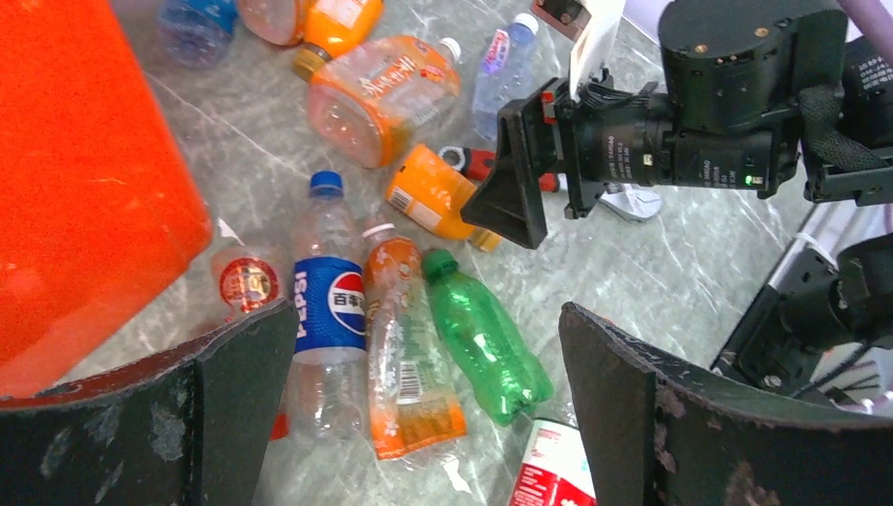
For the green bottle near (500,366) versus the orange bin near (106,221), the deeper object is the green bottle.
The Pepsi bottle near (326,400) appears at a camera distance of 32.9 cm.
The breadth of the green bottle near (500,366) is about 5.7 cm.
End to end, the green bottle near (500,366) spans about 15.8 cm.
